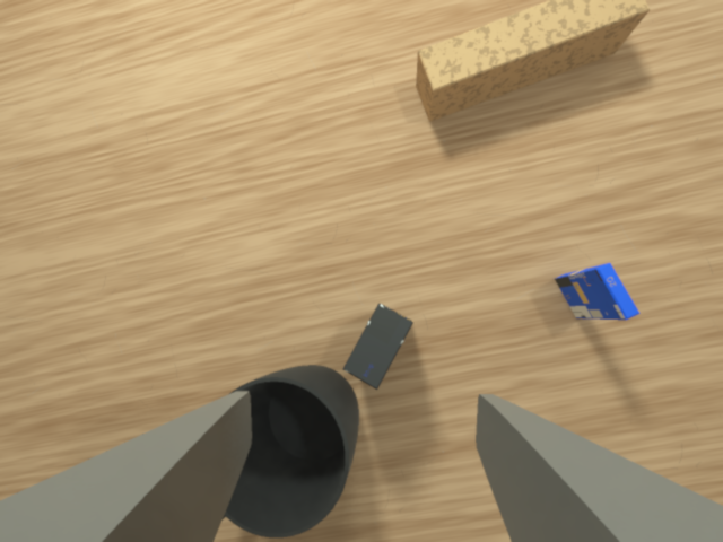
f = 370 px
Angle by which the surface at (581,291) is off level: 90 degrees
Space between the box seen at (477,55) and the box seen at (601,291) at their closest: 0.133 m
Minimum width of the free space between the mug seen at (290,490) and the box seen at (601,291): 0.149 m
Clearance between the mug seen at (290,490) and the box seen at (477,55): 0.186 m
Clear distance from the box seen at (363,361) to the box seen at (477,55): 0.137 m
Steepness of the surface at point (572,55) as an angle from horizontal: 90 degrees
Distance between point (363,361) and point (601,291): 0.132 m
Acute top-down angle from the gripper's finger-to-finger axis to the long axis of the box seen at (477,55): 19 degrees
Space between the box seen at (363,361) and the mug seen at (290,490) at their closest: 0.013 m
